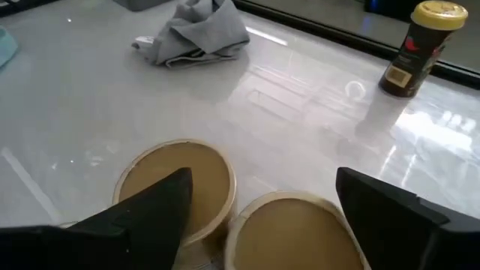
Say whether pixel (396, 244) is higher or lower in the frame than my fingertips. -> Lower
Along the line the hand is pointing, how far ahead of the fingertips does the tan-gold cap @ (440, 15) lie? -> 19.4 cm
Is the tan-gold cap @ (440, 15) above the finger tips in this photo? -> Yes
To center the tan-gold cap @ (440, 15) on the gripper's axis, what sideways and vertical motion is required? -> Right: 20.1 cm; up: 8.6 cm
